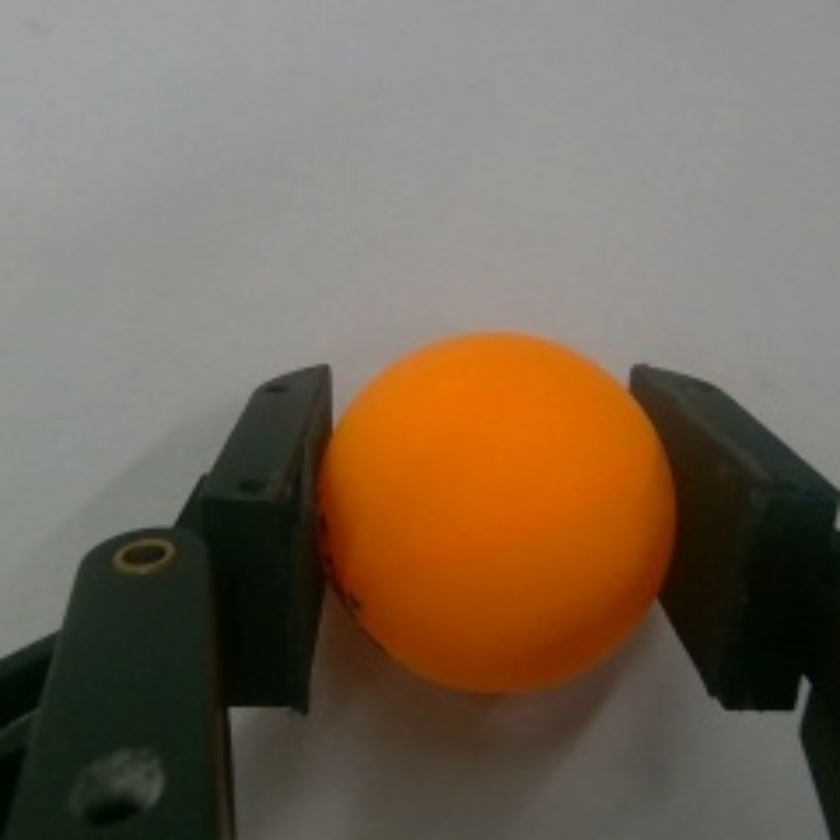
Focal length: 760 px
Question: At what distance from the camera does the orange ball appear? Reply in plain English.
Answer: 7.3 centimetres, roughly.

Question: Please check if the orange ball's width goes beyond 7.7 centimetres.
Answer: nope

